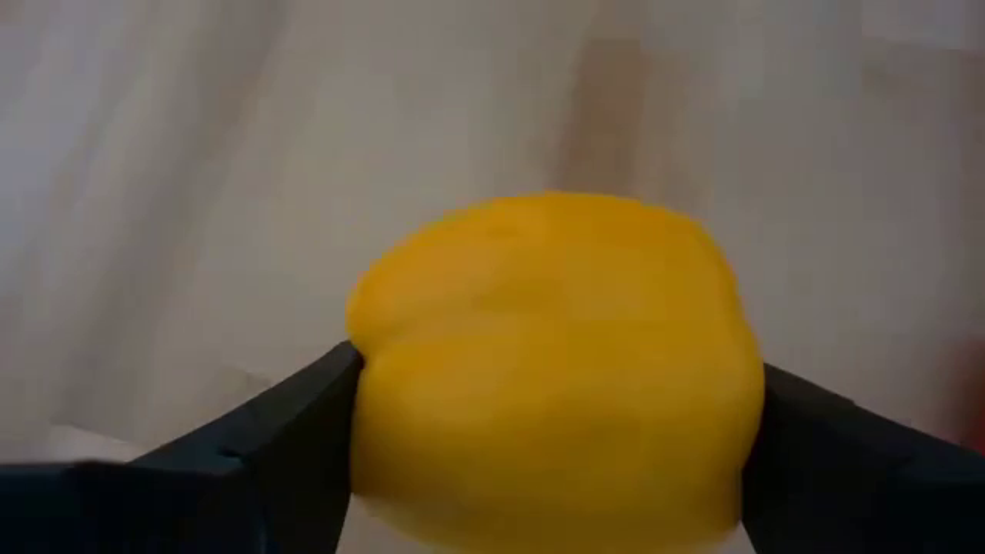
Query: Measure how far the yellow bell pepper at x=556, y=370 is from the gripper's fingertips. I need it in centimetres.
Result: 2.8
